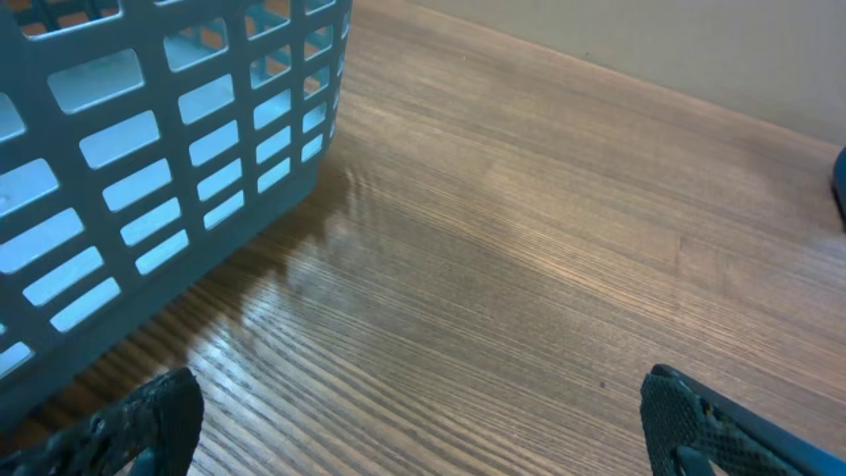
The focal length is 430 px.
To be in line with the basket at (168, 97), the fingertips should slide 9.1 cm left.
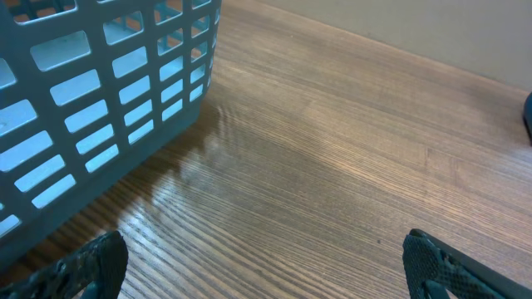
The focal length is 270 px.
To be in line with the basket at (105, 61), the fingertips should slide 9.1 cm left.
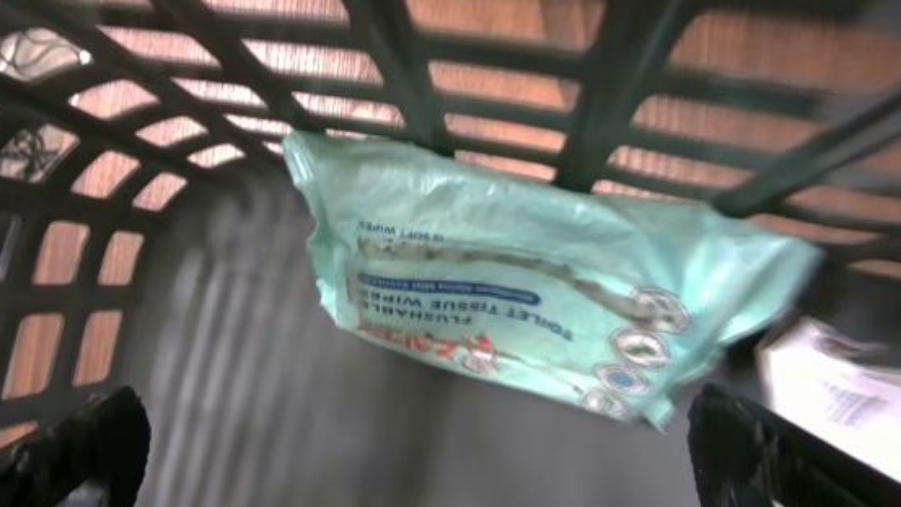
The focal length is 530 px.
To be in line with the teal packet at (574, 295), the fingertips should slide 3.9 cm right.
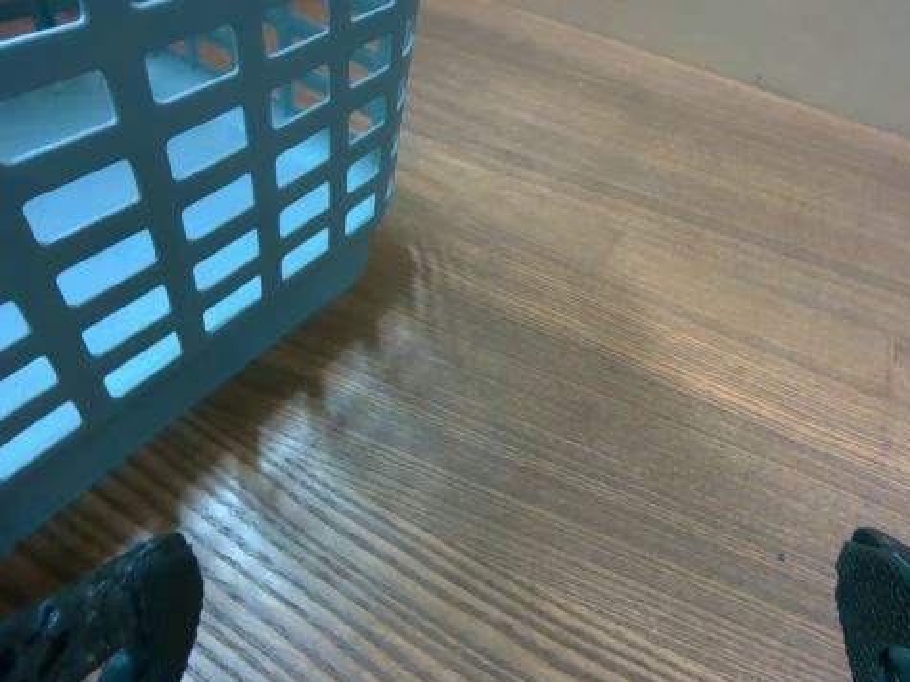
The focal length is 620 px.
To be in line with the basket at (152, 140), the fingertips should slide 9.1 cm left.
